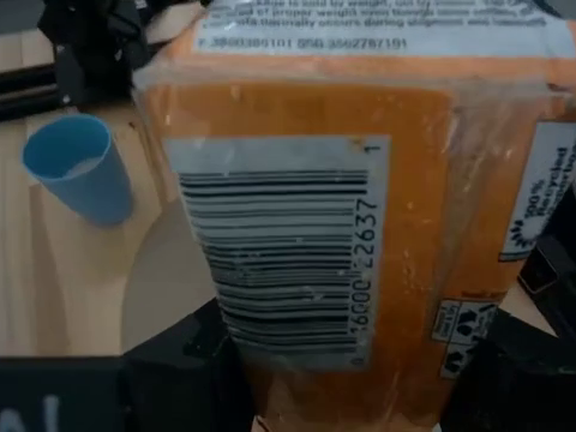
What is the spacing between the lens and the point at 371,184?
0.160 feet

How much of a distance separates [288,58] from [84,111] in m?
0.555

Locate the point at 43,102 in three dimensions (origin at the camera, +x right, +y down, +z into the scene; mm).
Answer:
(-311, -145, 511)

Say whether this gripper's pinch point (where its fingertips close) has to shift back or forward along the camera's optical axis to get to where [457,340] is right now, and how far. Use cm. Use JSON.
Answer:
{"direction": "back", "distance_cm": 4.4}

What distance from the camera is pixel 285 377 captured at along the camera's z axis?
7.4 centimetres

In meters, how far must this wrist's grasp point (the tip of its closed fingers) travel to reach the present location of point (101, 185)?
0.331

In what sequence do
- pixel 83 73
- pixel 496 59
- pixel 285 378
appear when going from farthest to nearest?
pixel 83 73 → pixel 285 378 → pixel 496 59

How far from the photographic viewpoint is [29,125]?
50.6 centimetres

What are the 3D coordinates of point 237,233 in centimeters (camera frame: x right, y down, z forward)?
(-0.7, 0.2, 5.4)

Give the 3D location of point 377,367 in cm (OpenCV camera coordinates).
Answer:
(1.6, 2.8, 6.9)

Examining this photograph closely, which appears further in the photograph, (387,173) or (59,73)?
(59,73)

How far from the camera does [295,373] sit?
73 mm

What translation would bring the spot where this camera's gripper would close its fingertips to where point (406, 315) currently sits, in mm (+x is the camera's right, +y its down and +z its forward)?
(3, -4, -48)

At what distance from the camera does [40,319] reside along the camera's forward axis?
0.378 m

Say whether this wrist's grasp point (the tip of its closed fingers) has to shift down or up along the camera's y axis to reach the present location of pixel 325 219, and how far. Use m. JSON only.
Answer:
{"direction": "up", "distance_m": 0.020}

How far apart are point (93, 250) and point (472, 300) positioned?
427 millimetres

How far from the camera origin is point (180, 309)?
38.3 cm

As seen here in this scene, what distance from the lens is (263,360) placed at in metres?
0.072

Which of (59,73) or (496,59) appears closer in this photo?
(496,59)

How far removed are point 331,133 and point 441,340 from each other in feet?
0.137

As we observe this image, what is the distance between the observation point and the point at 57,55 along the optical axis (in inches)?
20.78

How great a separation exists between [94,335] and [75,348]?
0.062ft

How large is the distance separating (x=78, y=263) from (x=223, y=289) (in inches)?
15.92

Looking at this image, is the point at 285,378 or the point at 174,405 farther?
the point at 285,378

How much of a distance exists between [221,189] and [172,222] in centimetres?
40.1

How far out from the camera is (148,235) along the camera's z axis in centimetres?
42.5

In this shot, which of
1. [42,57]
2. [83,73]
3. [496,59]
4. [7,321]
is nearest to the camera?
[496,59]
